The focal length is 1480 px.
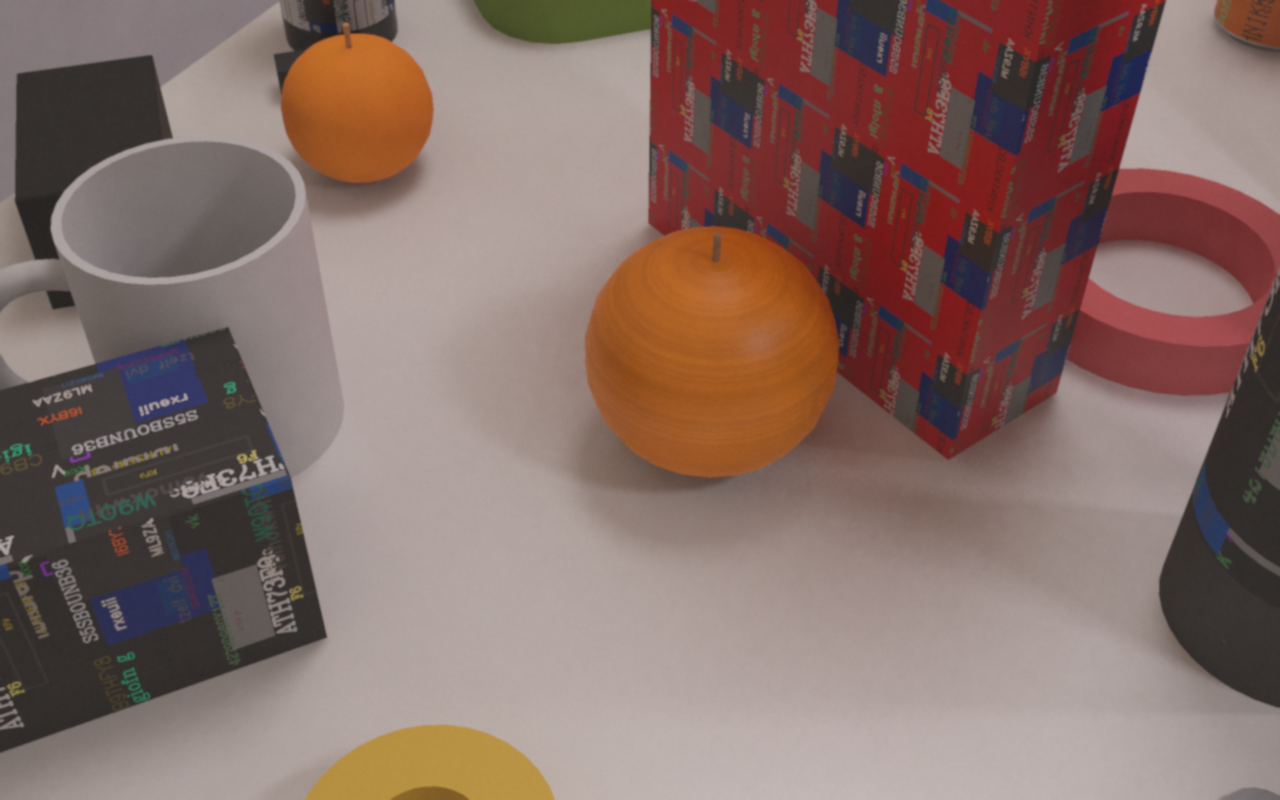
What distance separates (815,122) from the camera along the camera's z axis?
490mm

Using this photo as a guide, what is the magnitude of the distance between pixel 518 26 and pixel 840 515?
13.02 inches

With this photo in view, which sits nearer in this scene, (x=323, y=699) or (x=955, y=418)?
(x=323, y=699)

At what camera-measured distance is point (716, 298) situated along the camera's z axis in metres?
0.455

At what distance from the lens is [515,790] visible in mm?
395

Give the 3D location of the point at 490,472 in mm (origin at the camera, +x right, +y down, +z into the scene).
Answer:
(-51, 25, 505)

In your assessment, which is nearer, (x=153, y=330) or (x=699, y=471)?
(x=153, y=330)

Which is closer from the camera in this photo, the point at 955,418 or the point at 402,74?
the point at 955,418

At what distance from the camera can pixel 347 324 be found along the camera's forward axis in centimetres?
56.0

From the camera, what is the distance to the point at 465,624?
45.8 cm

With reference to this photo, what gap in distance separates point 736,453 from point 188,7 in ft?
2.597

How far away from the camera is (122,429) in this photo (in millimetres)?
416

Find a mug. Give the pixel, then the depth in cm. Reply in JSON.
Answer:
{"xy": [194, 231], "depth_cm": 50.9}

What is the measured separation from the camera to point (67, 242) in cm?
45.7

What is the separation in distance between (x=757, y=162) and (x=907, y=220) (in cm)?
7.4

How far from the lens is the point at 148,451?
0.409 m

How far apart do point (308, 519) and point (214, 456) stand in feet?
0.278

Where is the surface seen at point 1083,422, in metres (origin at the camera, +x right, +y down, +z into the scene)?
(0.158, 0.008, 0.525)
